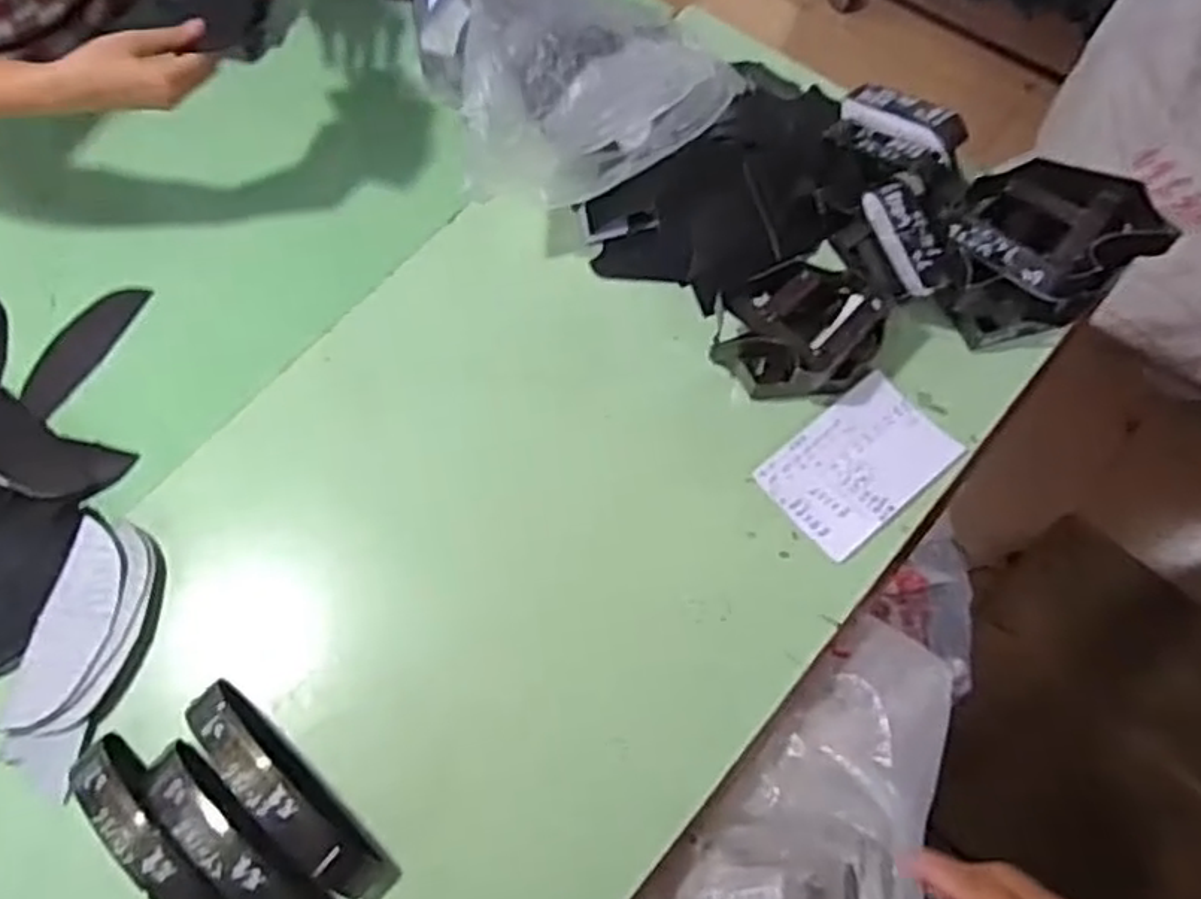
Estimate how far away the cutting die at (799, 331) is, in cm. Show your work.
Edges: (715, 336), (885, 335)
Physical span ≈ 15.3 cm
Apparent span = √((885 − 715)² + (336 − 335)²) = 170 px
Focal length ≈ 900 px
Depth = focal length × physical span / apparent span = 900 × 15.3 / 170 = 81.0 cm
